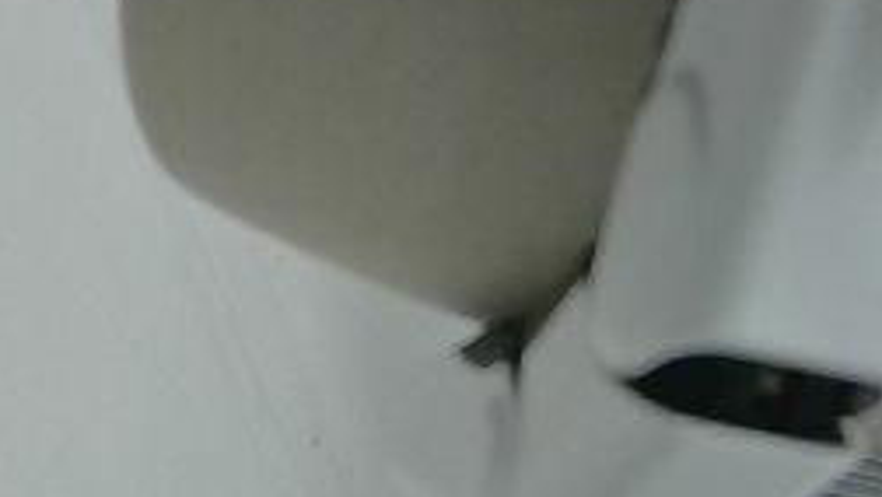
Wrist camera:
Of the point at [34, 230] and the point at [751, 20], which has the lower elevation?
the point at [34, 230]
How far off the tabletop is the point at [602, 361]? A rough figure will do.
179 millimetres
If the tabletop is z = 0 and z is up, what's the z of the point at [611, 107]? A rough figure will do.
175 millimetres
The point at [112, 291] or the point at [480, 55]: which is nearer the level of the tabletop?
the point at [112, 291]
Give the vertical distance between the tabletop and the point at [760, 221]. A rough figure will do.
188 millimetres
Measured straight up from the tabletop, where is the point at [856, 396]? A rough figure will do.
193 millimetres
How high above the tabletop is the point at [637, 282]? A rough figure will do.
181 millimetres
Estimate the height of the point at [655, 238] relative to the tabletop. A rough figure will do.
182 millimetres
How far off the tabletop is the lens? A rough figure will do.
198 millimetres
